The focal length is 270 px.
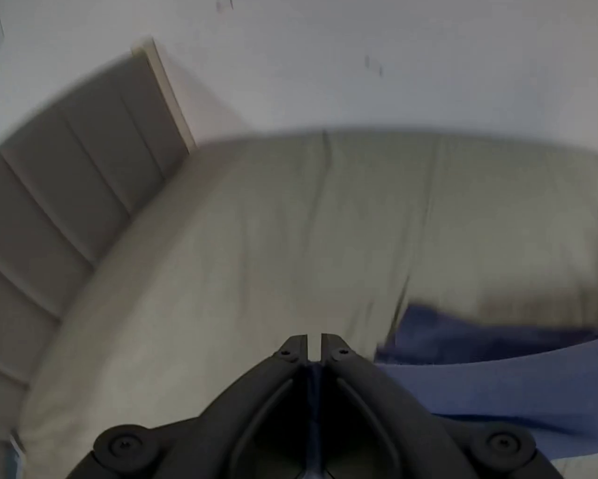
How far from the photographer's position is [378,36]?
45.7cm

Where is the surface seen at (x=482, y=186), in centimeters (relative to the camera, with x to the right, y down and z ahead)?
(33.1, -9.4, 40.0)

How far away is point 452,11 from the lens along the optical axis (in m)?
0.356

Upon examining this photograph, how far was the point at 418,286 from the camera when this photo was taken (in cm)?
30.8

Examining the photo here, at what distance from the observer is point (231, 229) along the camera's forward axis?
452mm

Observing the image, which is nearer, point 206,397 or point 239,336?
point 206,397

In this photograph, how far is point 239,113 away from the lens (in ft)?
2.290

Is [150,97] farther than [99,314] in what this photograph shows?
Yes

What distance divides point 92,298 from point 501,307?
66.6 centimetres

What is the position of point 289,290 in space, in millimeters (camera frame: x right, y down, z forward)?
(-12, 67, 345)

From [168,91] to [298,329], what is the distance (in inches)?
29.47

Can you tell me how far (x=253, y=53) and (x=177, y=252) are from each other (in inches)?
19.94

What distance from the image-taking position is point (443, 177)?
43.4 centimetres

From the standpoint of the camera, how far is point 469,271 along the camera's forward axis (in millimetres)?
303

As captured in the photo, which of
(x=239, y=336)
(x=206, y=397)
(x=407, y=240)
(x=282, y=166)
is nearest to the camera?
(x=206, y=397)

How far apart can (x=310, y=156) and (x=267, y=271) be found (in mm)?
304

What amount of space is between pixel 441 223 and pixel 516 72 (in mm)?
462

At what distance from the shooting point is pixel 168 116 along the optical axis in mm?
663

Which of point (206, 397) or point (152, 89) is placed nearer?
point (206, 397)

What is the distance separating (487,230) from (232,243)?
404mm

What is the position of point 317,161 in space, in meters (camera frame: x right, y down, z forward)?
(0.039, -0.163, 0.542)

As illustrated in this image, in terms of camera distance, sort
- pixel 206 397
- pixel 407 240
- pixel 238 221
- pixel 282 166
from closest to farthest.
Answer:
1. pixel 206 397
2. pixel 407 240
3. pixel 238 221
4. pixel 282 166

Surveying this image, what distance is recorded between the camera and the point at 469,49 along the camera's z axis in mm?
408
